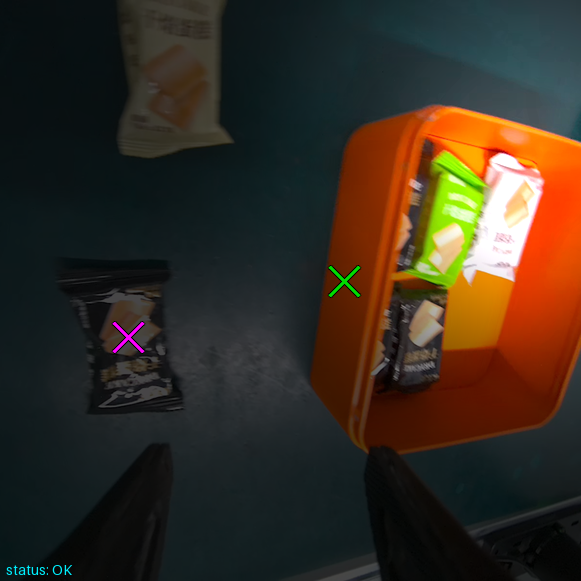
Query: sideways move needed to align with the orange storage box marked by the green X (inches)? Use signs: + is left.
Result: -1.7
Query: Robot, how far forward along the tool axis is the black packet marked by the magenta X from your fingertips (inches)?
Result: 3.0
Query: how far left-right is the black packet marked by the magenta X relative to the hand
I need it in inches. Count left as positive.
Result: 2.9
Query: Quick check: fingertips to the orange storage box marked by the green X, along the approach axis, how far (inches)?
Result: 4.3
